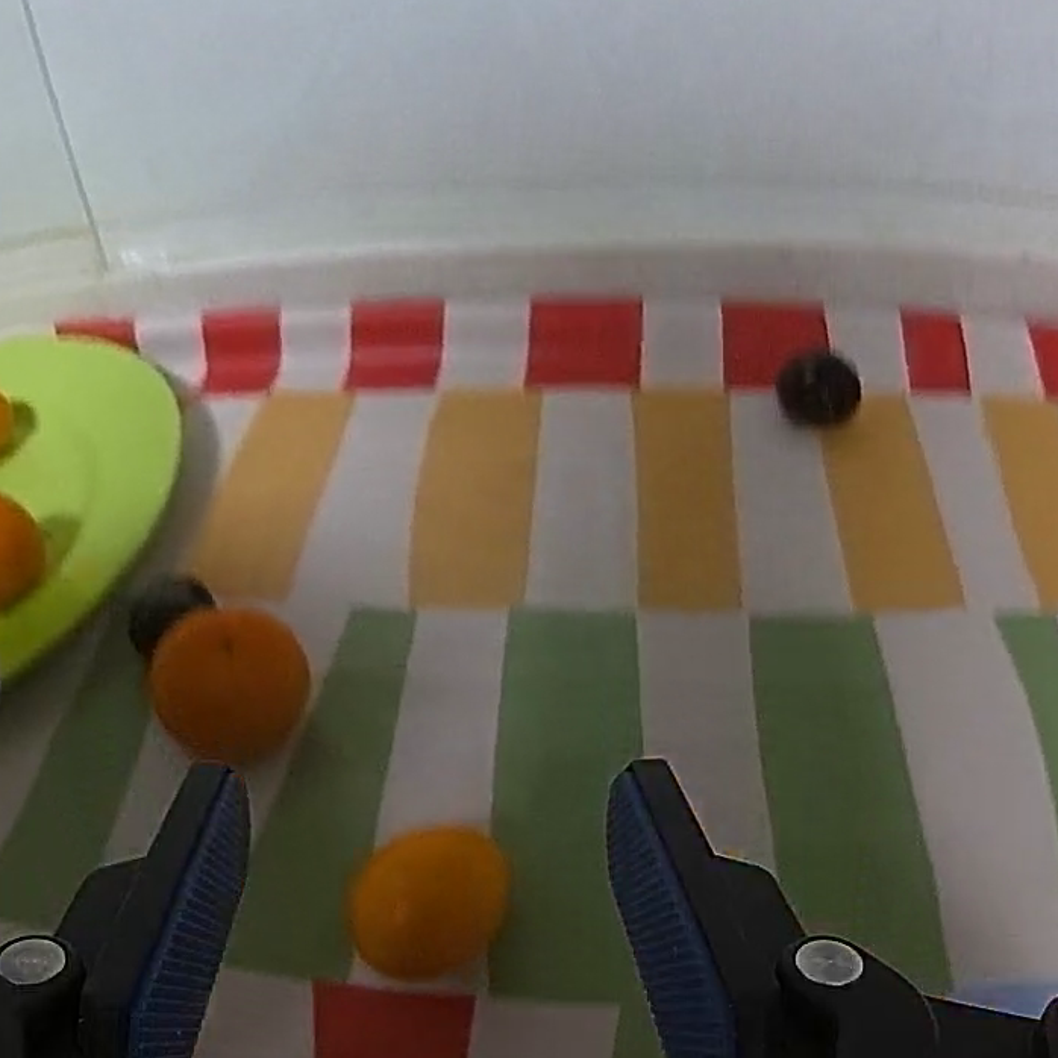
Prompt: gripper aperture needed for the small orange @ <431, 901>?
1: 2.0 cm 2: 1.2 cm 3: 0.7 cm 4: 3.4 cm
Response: 4: 3.4 cm

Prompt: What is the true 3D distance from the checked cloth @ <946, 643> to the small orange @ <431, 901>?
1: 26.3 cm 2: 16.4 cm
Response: 2: 16.4 cm

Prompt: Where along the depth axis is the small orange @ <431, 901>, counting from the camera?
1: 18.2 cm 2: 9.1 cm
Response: 1: 18.2 cm

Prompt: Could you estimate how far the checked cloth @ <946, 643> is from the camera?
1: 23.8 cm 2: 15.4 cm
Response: 1: 23.8 cm

